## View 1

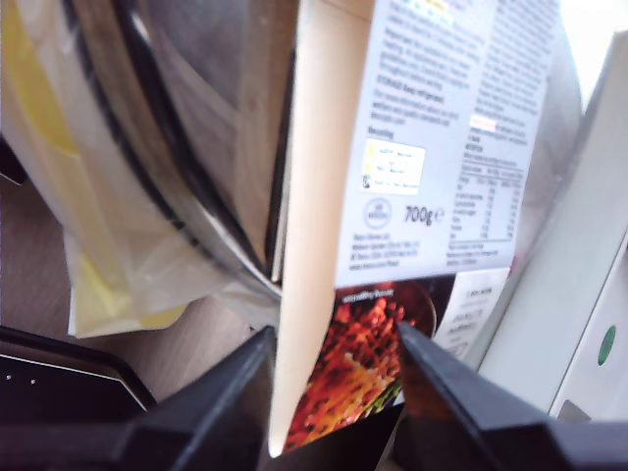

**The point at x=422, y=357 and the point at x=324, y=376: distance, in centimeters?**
2.8 cm

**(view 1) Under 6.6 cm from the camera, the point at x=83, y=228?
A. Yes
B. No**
B

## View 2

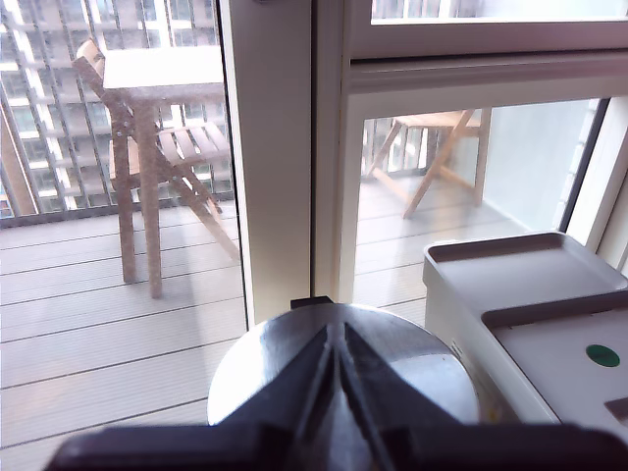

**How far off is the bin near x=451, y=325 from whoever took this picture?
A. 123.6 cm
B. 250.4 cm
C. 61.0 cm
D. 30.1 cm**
C

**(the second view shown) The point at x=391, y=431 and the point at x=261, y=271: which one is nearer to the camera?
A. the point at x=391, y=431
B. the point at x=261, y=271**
A

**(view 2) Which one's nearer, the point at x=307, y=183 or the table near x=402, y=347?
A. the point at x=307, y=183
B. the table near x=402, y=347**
B

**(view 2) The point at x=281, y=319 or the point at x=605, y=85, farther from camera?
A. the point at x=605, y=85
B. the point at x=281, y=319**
A

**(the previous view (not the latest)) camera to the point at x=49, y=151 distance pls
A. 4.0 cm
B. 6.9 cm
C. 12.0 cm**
C

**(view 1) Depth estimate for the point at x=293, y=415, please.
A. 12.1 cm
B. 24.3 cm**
A

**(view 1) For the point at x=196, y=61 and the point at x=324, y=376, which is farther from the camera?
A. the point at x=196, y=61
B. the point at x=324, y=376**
B

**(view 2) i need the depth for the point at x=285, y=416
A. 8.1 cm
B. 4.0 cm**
A

